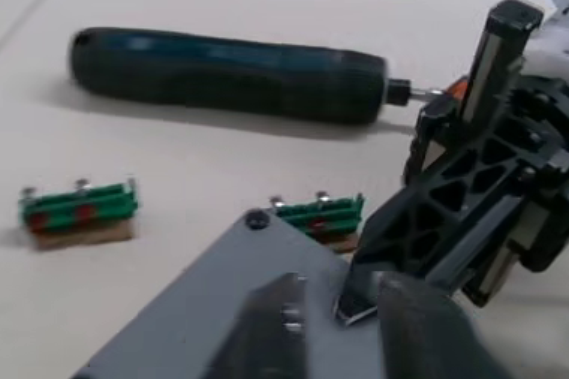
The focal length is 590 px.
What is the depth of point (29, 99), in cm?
32.2
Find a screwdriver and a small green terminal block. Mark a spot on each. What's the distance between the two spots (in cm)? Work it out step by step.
Screwdriver: pixel (142, 66), depth ≈ 31.9 cm
Small green terminal block: pixel (90, 216), depth ≈ 25.1 cm
Difference across the image ≈ 8.5 cm
Depth difference = 31.9 - 25.1 = 6.8 cm
Distance = √(difference across the image² + depth difference²) = √(8.5² + 6.8²) = 10.9 cm
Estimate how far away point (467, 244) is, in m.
0.166
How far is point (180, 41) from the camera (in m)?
0.321
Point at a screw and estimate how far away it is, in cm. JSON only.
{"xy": [256, 217], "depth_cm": 17.8}
